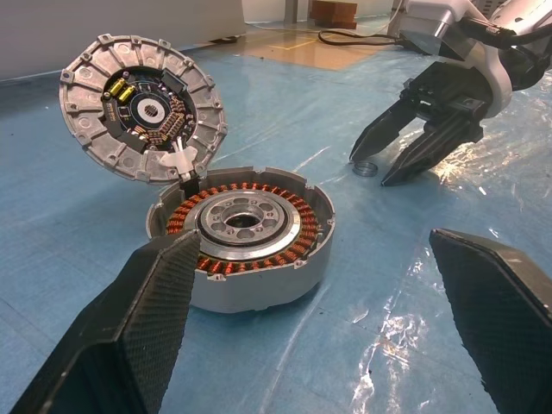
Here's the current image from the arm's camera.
Could you estimate how far the point at (286, 226) is from the camera (inches)? Digits only.
=> 6.5
Could you check if the point at (512, 191) is closer to the camera than 6 inches?
=> No
How far back from the lens is the point at (20, 175) (inches)? Digits only.
=> 10.1
